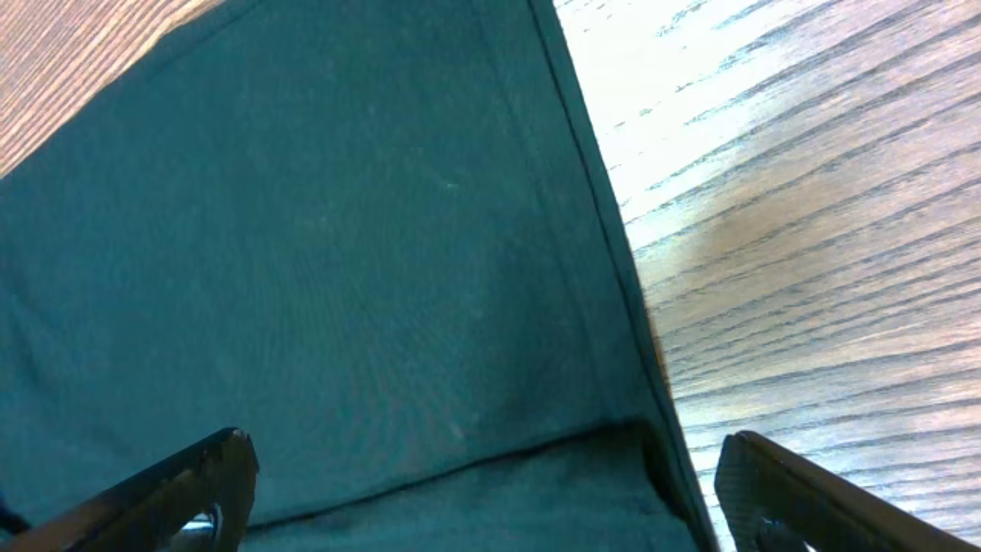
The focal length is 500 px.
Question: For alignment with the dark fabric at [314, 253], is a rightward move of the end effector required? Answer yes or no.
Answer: no

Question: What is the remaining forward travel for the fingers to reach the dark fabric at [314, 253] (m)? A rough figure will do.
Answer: 0.13 m

